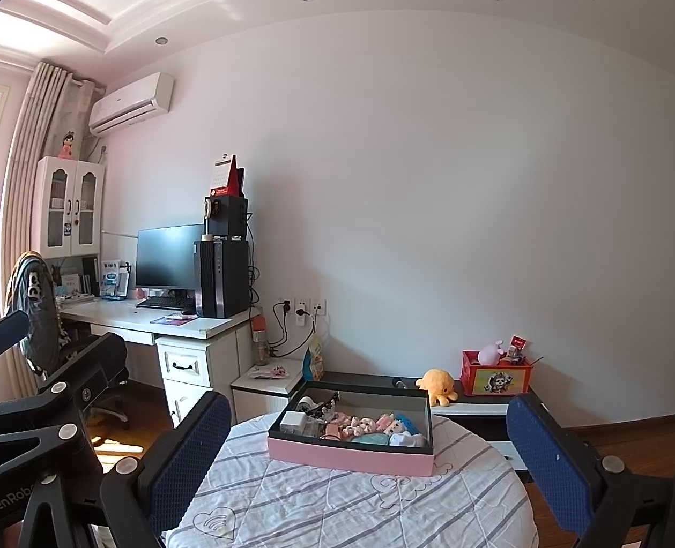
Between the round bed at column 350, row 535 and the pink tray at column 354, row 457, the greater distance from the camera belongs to the pink tray.
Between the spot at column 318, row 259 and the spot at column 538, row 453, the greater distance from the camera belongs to the spot at column 318, row 259.
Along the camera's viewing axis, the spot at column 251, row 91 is 1.77 m out.
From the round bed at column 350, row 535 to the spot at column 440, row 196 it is 1.53 m.
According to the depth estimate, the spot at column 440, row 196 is 1.58 m from the camera.
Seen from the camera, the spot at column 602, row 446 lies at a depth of 1.28 m.
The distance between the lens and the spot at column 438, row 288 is 1.60 m.
